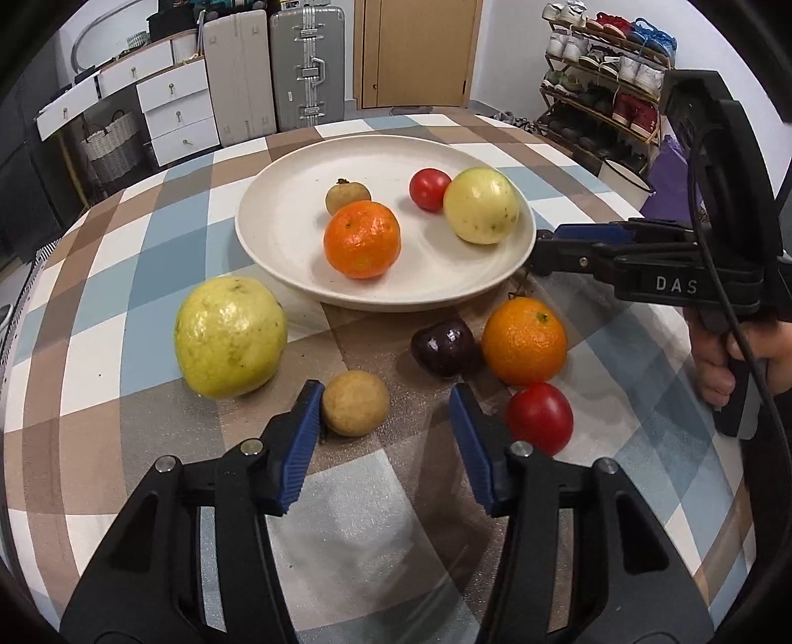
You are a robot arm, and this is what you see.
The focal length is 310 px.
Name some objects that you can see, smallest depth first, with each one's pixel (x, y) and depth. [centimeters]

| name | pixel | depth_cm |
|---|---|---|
| yellow-green round fruit | [230, 333] | 9.8 |
| red cherry tomato | [540, 415] | 9.9 |
| yellow-green round fruit | [354, 403] | 10.3 |
| yellow-green round fruit | [481, 205] | 15.8 |
| yellow-green round fruit | [344, 192] | 17.8 |
| red cherry tomato | [427, 187] | 19.3 |
| white plate | [281, 217] | 20.0 |
| white bucket | [635, 190] | 77.6 |
| white drawer cabinet | [192, 108] | 96.3 |
| white drawer cabinet | [189, 139] | 107.8 |

